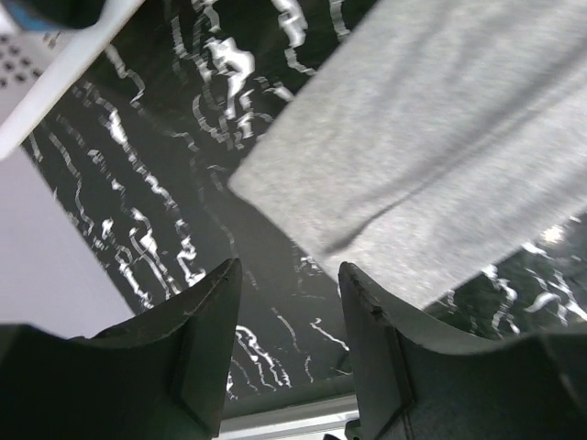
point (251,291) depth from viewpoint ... 13 inches
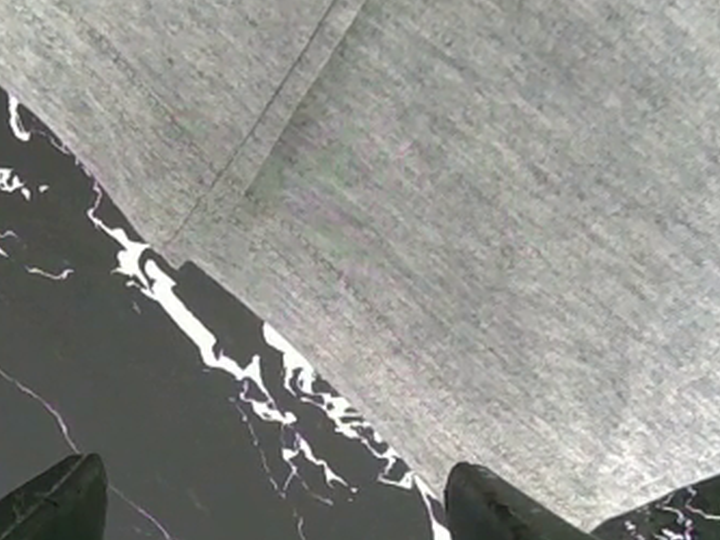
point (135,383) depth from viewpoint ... 8 inches
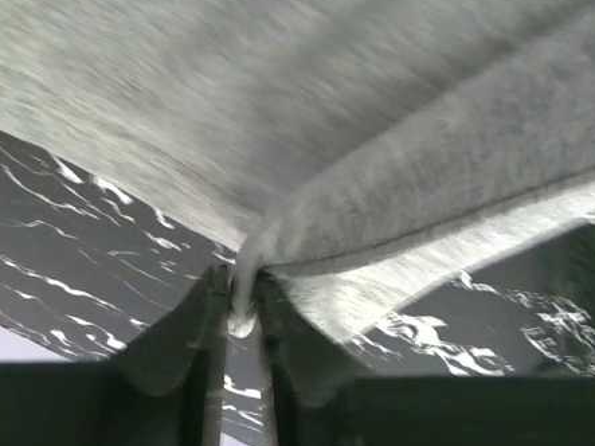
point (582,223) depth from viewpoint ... 6 inches
